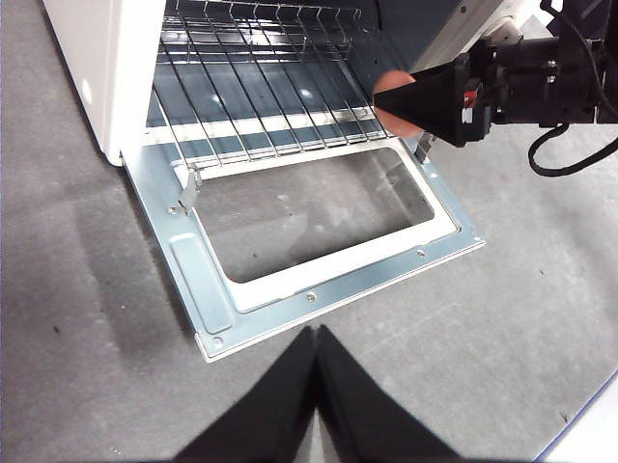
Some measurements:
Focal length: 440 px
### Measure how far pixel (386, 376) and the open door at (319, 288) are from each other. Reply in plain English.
Going straight from pixel (386, 376) to the open door at (319, 288) covers 10.2 centimeters.

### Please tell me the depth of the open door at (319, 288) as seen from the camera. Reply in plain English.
Measured from the camera, the open door at (319, 288) is 32.4 centimeters away.

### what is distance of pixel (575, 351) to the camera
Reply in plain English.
Seen from the camera, pixel (575, 351) lies at a depth of 47.2 centimeters.

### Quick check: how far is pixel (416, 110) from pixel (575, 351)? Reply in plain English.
Taking depth into account, pixel (416, 110) and pixel (575, 351) are 32.4 centimeters apart.

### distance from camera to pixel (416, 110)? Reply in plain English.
Pixel (416, 110) sits 35.0 centimeters from the camera.

